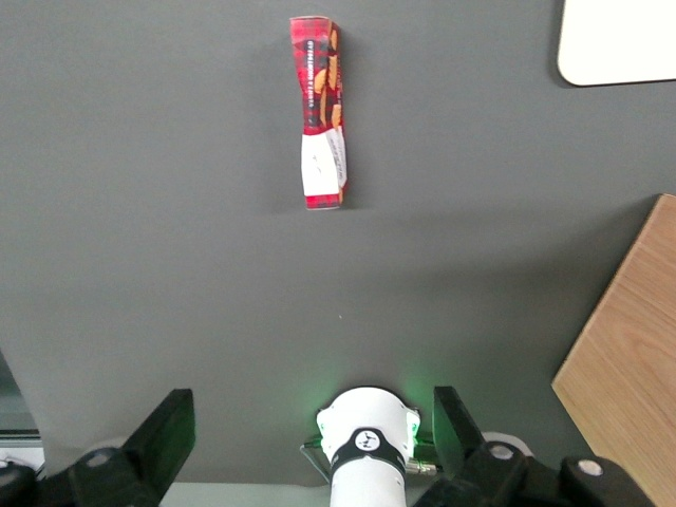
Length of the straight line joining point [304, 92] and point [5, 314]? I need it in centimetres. The distance is about 67.2 centimetres.
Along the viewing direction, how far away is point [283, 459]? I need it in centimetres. It's 82.1 centimetres away.
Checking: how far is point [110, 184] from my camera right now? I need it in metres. Estimated at 0.618 metres.
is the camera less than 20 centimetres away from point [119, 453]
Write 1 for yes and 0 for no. 1
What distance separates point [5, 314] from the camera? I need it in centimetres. It's 72.1 centimetres away.
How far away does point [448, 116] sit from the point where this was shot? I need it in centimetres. About 55.5 centimetres.
